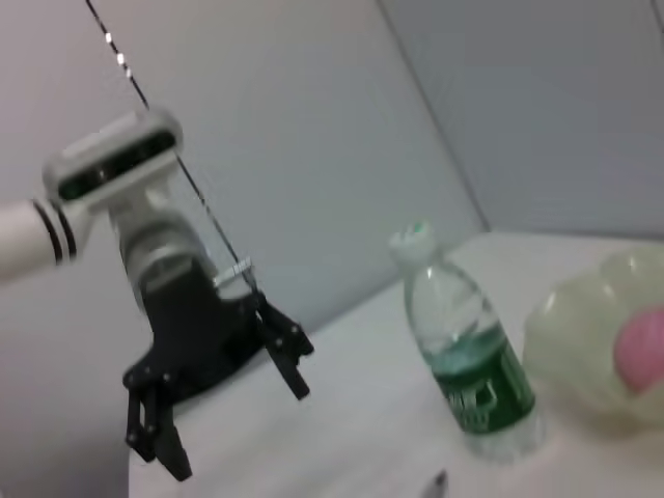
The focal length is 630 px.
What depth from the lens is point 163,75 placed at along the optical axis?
837mm

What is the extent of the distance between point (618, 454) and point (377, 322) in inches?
17.43

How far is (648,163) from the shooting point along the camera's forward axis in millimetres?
618

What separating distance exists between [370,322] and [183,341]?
46.4 centimetres

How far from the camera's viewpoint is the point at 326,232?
921 millimetres

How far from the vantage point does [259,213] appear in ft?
2.928

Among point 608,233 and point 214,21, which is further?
point 214,21

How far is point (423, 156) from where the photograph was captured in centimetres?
94.2

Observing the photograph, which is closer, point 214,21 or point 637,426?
point 637,426

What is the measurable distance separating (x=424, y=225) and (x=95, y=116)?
561 mm

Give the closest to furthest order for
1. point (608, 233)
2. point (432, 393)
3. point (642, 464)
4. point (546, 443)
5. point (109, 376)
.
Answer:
point (642, 464)
point (546, 443)
point (432, 393)
point (608, 233)
point (109, 376)

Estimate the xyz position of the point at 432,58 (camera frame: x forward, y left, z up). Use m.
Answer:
(0.858, -0.126, 0.261)

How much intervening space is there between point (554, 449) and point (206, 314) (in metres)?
0.254

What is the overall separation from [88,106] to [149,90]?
3.11 inches

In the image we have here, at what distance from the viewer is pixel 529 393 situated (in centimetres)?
44.2

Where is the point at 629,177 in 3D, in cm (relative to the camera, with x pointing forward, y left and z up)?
(65.2, -29.8, 7.5)

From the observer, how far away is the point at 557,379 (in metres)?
0.419

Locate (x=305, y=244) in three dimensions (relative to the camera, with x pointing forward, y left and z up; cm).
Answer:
(91.5, 4.9, 1.0)

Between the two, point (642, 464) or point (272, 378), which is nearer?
point (642, 464)

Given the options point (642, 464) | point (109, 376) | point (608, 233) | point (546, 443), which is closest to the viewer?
point (642, 464)

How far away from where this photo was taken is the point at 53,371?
0.817m

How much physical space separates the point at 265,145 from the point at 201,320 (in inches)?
20.56

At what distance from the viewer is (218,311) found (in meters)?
0.400
